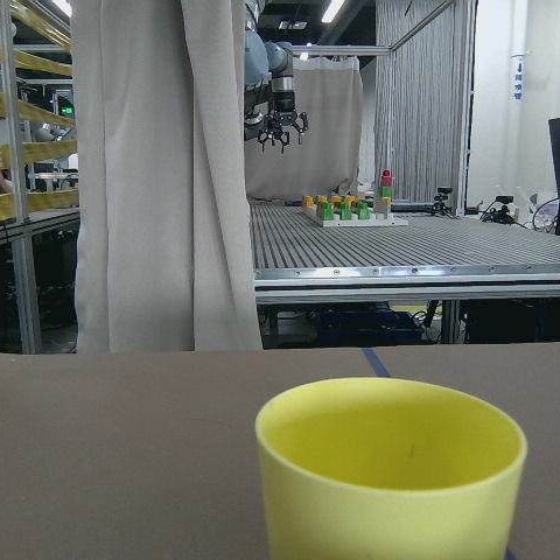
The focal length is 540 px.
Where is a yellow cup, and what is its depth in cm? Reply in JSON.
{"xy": [383, 469], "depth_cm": 19.3}
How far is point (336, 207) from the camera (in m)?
1.987
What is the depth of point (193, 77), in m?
0.935
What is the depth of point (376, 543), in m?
0.127
